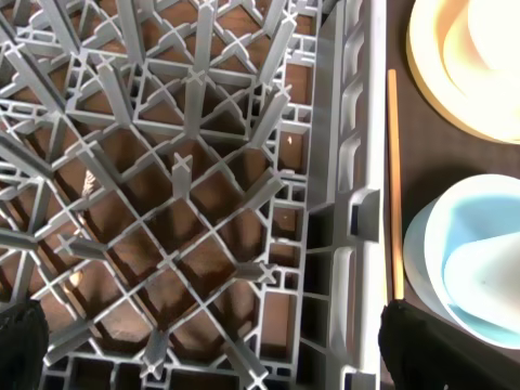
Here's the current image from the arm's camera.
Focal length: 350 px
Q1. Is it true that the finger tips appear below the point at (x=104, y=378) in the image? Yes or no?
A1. no

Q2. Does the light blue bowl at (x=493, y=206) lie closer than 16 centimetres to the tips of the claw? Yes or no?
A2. no

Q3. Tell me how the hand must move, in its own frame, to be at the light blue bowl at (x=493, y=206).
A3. right: 21.7 centimetres, down: 5.3 centimetres, forward: 16.6 centimetres

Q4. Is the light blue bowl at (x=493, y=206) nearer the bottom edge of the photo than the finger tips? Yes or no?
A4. no

